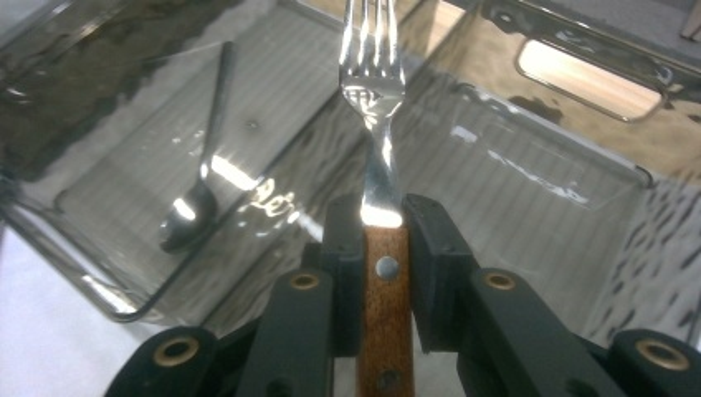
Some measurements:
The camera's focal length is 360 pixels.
Query: Which would the camera see as farther away: the fork at pixel [372, 75] or the spoon at pixel [199, 194]?
Result: the spoon
Query: What depth does the camera see the surface at [144, 161] at?
Result: around 25.8cm
Query: For this image, determine the depth of the surface at [20, 285].
Result: around 22.4cm
Query: Would you say the surface at [561, 161] sits under 20cm away from the camera?
Result: no
Query: Could you estimate how far the surface at [114, 119] is from the camera?
Result: around 27.1cm
Query: What's the camera's distance to the surface at [85, 86]?
Result: around 24.7cm
Query: please estimate depth for the surface at [458, 65]
Result: around 26.5cm
Query: Can you estimate how far the spoon at pixel [199, 194] is from the fork at pixel [372, 75]?
Result: around 17.5cm
